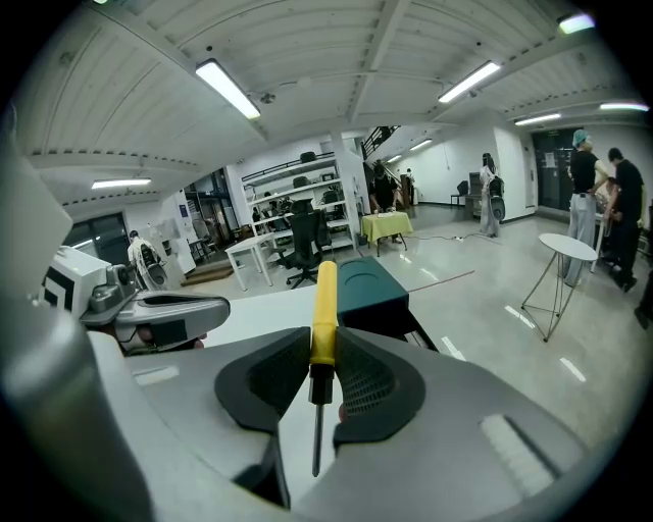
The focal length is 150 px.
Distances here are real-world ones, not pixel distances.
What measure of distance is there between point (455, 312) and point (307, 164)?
3067 millimetres

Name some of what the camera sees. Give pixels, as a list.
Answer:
- screwdriver (324,297)

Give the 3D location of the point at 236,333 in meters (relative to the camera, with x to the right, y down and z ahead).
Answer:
(-0.257, 0.230, 0.380)

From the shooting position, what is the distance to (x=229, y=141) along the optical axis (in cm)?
249.6

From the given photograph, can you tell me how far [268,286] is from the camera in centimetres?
240.8

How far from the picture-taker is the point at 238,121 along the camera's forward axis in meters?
1.983

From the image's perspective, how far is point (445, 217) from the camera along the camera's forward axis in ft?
12.263

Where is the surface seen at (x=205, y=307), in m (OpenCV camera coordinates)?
(-0.112, 0.049, 0.119)

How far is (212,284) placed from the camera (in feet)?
9.931

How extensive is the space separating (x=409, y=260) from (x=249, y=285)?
2.736m

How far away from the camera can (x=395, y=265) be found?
84.83 inches

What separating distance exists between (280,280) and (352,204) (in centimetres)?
211.1

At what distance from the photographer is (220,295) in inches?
96.94

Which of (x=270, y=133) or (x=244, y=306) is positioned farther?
(x=270, y=133)

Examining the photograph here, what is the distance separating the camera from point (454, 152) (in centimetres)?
312.3

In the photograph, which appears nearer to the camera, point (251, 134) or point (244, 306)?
point (244, 306)

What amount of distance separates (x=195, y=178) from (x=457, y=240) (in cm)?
624.5

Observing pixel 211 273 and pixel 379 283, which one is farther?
pixel 211 273
